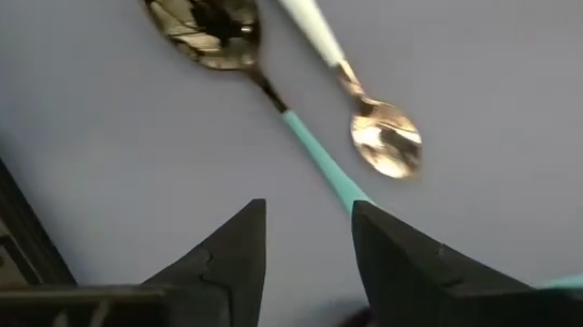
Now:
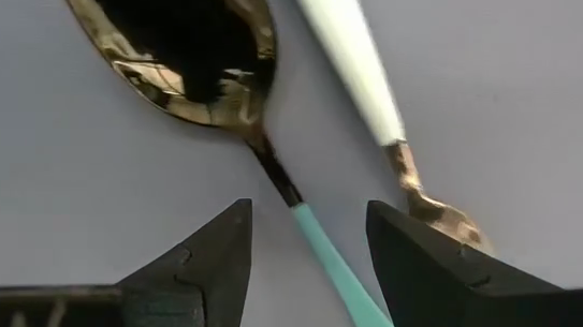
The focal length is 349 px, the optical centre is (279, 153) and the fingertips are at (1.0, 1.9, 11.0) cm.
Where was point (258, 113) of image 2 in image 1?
[254, 56]
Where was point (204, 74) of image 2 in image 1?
[221, 37]
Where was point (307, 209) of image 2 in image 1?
[293, 114]
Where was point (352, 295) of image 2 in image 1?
[331, 171]
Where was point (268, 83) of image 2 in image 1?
[258, 36]
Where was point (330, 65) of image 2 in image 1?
[292, 22]
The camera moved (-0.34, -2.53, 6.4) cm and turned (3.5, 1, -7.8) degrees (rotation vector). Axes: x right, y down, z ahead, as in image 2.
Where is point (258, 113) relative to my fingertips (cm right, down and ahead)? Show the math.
Match in image 1: (254, 56)
Lens distortion: small
Without the rotation = (254, 56) rotated by (-3.5, -1, 7.8) degrees = (260, 76)
Shift in y = 76 - 113 = -37 px
Pixels from centre = 76 - 153 = -77 px
Depth = (focal length · move down - pixels from centre · move ahead) / shift = (349 · (-2.53) - (-77) · 6.4) / (-37) = (-882.97 - (-492.8)) / (-37) = -390.17 / (-37) = 10.5 cm
Right of the camera = (x - centre x) · depth / focal length = (258 - 279) · 10.5 / 349 = -0.6 cm
Down from the camera = (y - centre y) · depth / focal length = (113 - 153) · 10.5 / 349 = -1.2 cm
Offset = (right, down, depth) - fingertips = (-0.6, -1.2, 10.5) - (1.0, 1.9, 11.0) = (-1.6, -3.1, -0.5) cm
Is that point where the fingertips would close? no
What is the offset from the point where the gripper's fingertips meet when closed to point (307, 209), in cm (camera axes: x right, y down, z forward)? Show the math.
Match in image 1: (293, 114)
Lens distortion: small
Without the rotation = (293, 114) rotated by (-3.5, -1, 7.8) degrees = (291, 137)
Shift in y = 137 - 209 = -72 px
Pixels from centre = 137 - 153 = -16 px
Depth = (focal length · move down - pixels from centre · move ahead) / shift = (349 · (-2.53) - (-16) · 6.4) / (-72) = (-882.97 - (-102.4)) / (-72) = -780.57 / (-72) = 10.8 cm
Right of the camera = (x - centre x) · depth / focal length = (307 - 279) · 10.8 / 349 = 0.9 cm
Down from the camera = (y - centre y) · depth / focal length = (209 - 153) · 10.8 / 349 = 1.7 cm
Offset = (right, down, depth) - fingertips = (0.9, 1.7, 10.8) - (1.0, 1.9, 11.0) = (-0.1, -0.2, -0.2) cm
Is that point where the fingertips would close? yes
